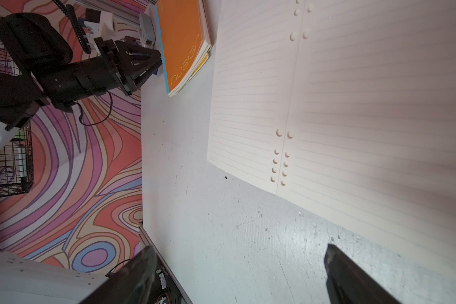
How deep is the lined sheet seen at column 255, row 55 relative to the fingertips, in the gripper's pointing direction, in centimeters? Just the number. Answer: 17.9
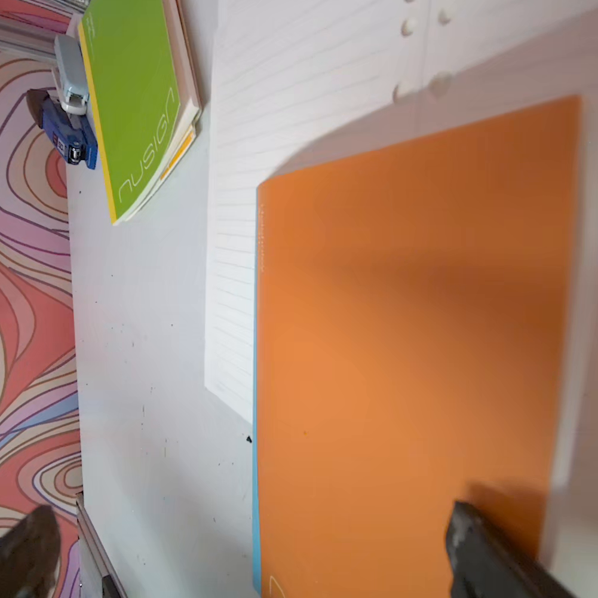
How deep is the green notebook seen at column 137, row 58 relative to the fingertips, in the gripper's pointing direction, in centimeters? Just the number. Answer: 29.9
